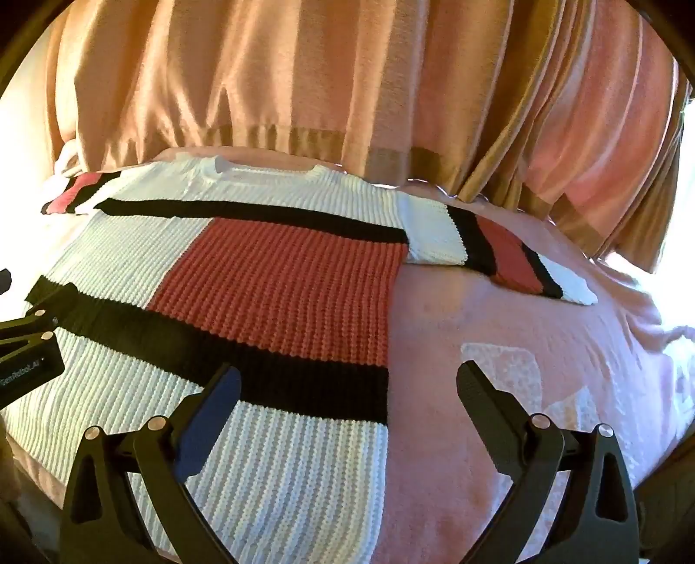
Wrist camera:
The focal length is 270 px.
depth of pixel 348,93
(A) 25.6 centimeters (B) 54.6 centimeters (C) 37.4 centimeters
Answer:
(C)
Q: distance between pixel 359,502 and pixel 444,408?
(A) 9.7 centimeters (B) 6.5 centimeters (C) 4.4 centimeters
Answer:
(A)
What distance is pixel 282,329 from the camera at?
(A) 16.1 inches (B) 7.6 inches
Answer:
(B)
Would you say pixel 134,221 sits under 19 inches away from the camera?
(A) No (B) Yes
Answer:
(B)
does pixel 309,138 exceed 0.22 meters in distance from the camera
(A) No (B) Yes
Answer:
(B)
